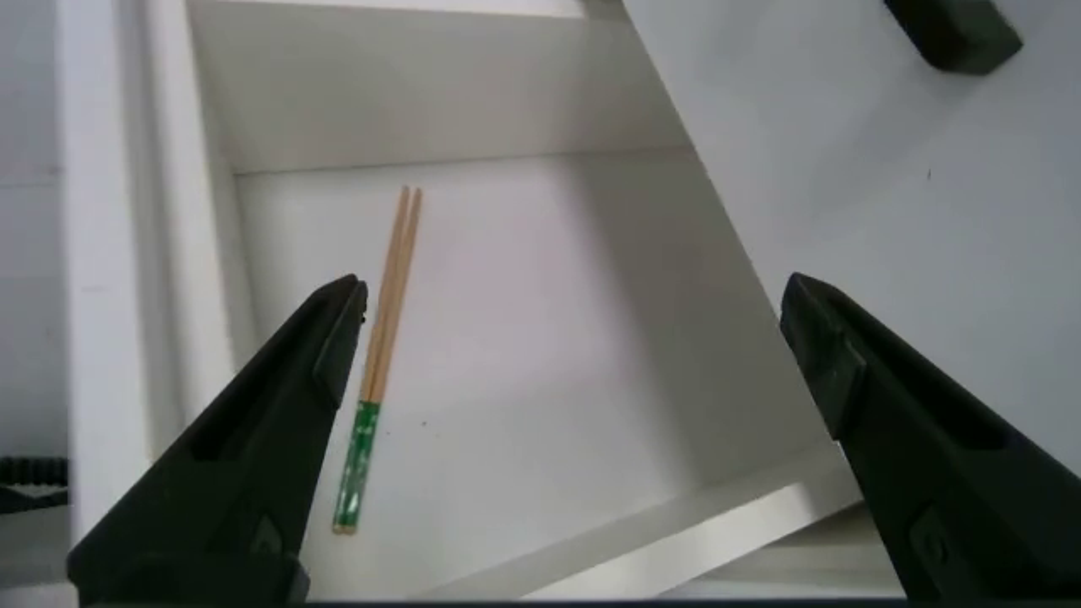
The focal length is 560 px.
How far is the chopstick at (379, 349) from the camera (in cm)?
38.3
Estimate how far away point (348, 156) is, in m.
0.397
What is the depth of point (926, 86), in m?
0.164
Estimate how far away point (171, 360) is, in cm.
20.2
